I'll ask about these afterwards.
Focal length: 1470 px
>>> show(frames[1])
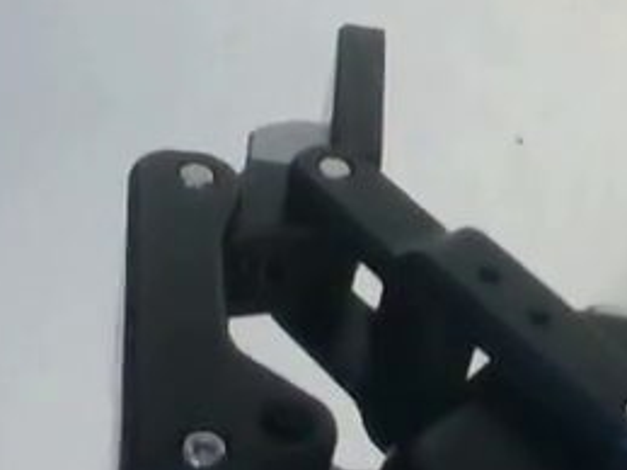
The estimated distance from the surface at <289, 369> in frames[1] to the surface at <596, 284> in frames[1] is 0.117 m.
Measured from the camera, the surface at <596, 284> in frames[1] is 0.513 m away.
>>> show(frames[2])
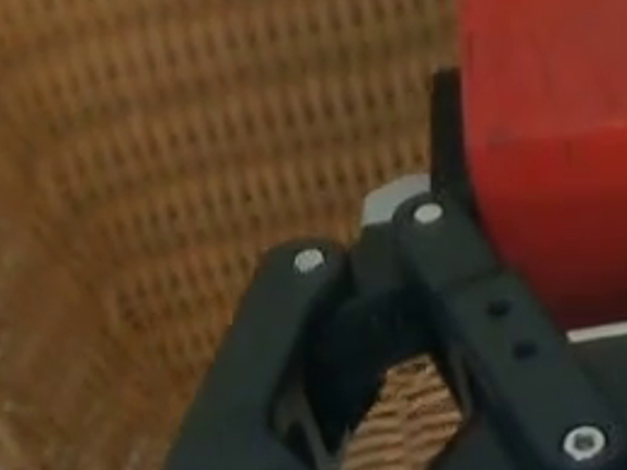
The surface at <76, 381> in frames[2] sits 0.439 m from the camera.
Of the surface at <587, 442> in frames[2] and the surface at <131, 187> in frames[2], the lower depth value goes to the surface at <587, 442> in frames[2].
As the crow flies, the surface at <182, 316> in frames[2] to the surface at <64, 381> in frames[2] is 0.042 m.
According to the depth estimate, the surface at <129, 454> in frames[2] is 0.462 m from the camera.
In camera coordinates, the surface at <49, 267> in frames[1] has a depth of 0.510 m.
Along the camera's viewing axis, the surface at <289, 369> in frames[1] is 0.541 m out.
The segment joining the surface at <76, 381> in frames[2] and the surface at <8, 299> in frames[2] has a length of 0.040 m.
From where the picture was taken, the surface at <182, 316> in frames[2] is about 0.455 m away.
